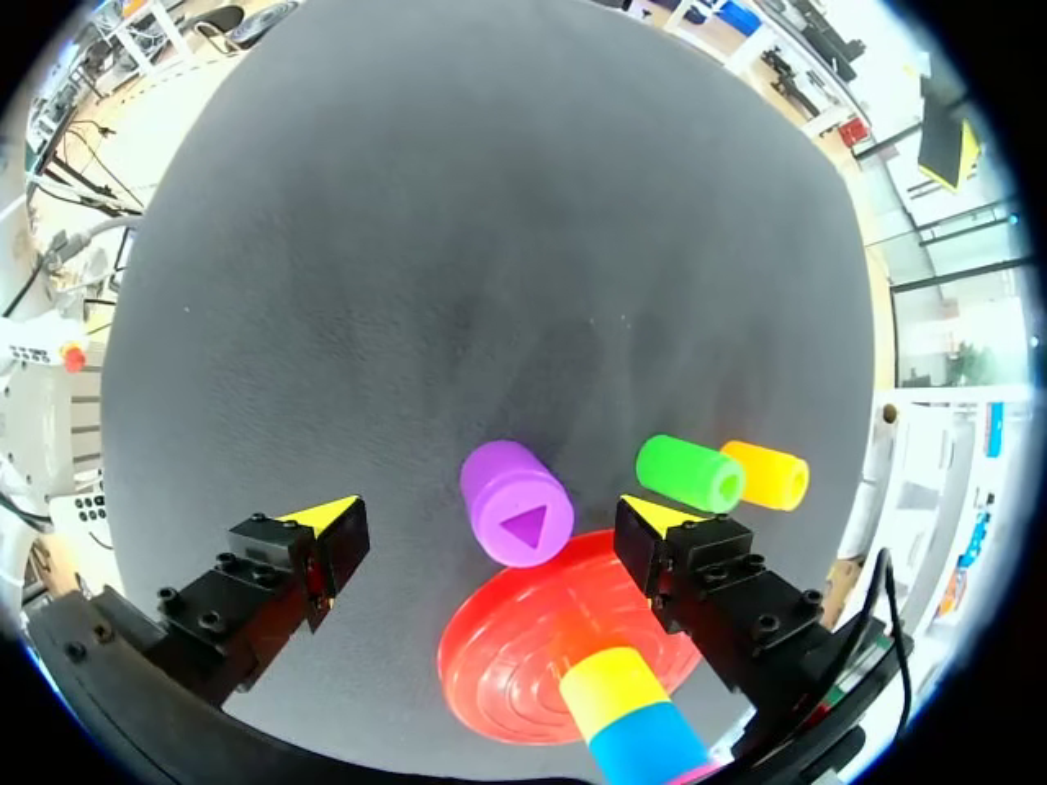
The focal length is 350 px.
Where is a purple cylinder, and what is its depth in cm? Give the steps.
Pixel: (519, 506)
Opposite edges: (474, 536), (550, 473)
Size in the image = √((550 − 474)² + (536 − 473)²) = 99 px
Real size ≈ 2.9 cm
Distance = focal length × real size / size in the image = 350 × 2.9 / 99 = 10.3 cm
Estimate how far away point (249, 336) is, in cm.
13.1
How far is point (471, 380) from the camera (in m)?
0.146
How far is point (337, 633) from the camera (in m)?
0.134
